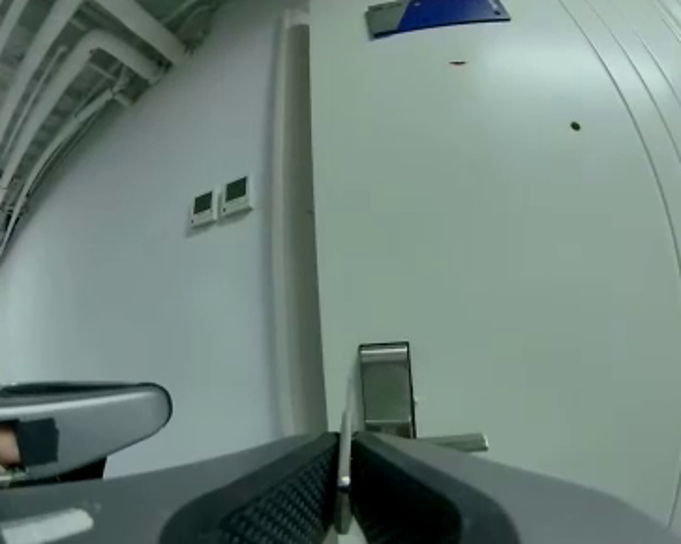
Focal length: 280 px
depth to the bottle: Can't see any bottle
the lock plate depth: 0.346m
